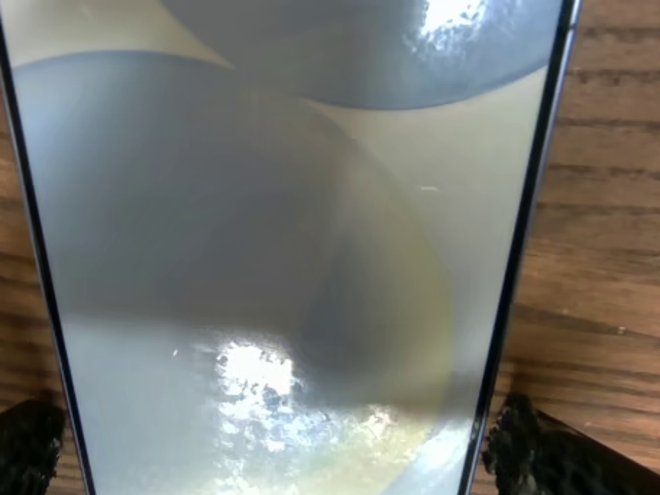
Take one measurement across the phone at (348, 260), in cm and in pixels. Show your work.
True span ≈ 8.2 cm
Endpoints: (38, 260), (518, 260)
Span in the image = 518 - 38 = 480 px
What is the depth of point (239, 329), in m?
0.085
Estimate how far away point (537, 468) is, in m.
0.086
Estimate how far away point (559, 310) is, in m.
0.084
